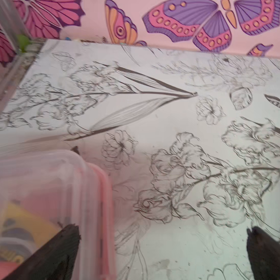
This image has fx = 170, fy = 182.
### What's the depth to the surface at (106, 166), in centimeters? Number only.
26.4

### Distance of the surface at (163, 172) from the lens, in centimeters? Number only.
25.4

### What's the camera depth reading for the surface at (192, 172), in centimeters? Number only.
25.1

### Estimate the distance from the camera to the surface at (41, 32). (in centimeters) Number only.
45.3

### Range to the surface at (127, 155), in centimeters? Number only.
27.0

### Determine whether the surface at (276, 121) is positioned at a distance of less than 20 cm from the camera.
no

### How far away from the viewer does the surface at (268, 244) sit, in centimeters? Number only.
7.4

